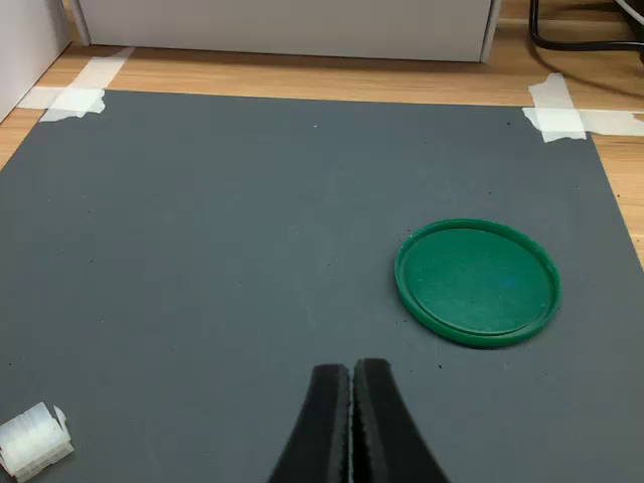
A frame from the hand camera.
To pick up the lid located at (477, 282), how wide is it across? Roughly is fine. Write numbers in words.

Three inches.

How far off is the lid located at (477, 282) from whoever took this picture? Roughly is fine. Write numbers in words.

Thirteen inches.

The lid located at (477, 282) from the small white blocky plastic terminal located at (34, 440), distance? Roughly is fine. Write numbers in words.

Nine inches.

